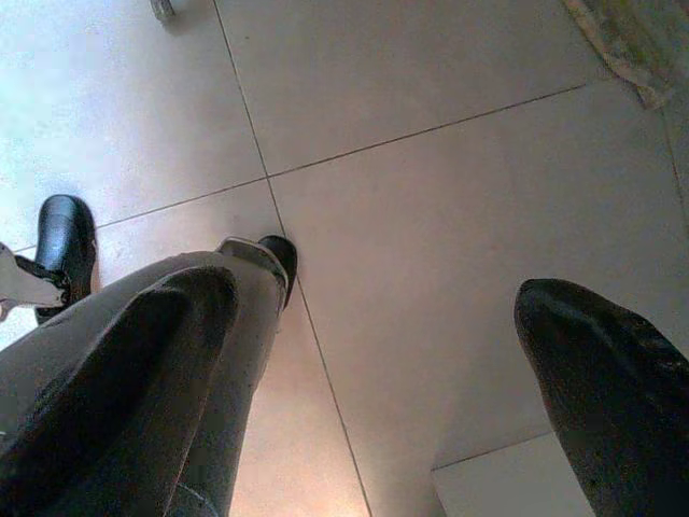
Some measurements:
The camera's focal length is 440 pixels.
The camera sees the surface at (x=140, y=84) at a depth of 583mm.
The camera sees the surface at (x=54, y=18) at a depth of 576mm.
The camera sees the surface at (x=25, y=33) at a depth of 576mm.
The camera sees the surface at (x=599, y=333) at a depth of 71mm.
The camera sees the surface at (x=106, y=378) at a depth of 61mm.
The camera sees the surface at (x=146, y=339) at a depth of 68mm.
